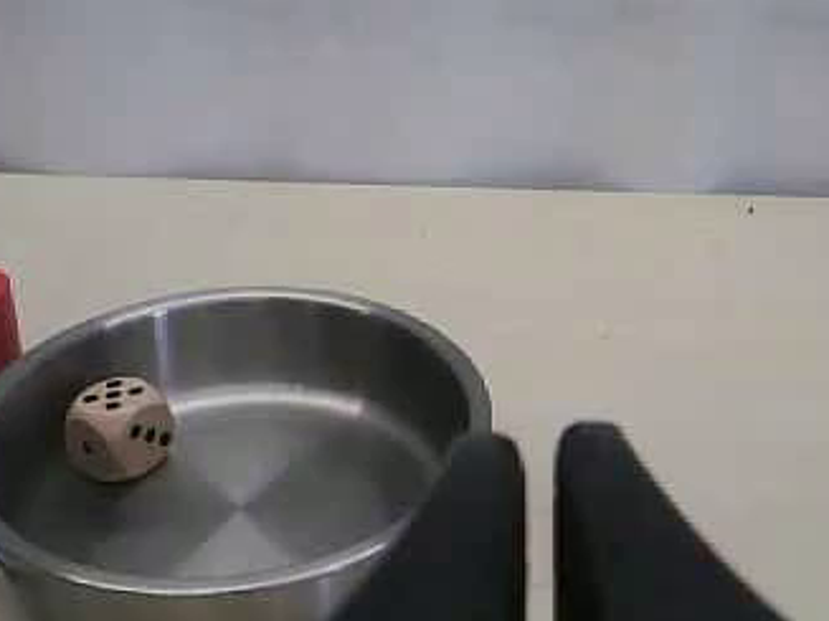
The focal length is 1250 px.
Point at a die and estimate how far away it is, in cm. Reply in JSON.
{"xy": [115, 424], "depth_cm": 45.3}
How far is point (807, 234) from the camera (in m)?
0.68
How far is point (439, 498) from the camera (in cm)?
10.1
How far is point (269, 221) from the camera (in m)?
0.67
